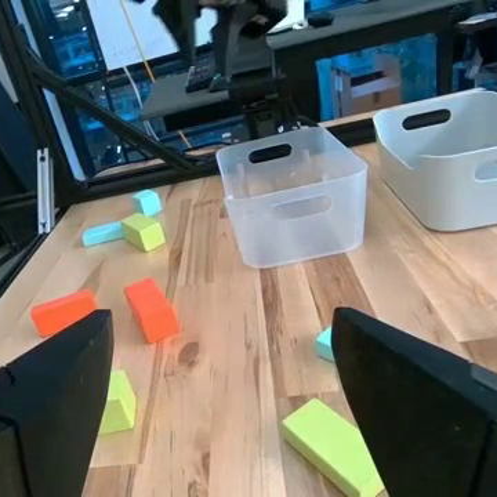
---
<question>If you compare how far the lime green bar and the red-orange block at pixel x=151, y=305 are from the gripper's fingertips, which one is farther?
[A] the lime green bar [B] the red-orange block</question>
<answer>[B]</answer>
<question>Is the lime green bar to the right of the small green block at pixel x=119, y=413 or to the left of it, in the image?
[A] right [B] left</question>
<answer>[A]</answer>
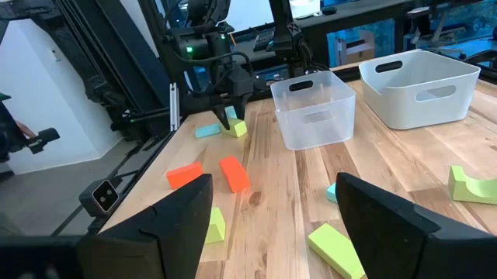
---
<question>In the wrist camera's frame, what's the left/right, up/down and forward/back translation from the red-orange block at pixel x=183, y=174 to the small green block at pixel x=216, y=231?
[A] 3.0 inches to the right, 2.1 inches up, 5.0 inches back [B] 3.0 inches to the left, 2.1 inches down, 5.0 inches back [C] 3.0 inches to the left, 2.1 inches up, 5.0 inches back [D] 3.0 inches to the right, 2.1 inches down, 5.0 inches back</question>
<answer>[D]</answer>
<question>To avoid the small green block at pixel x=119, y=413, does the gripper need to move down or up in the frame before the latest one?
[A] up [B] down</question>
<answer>[A]</answer>
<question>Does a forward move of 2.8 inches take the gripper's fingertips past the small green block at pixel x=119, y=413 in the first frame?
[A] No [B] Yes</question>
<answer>[A]</answer>
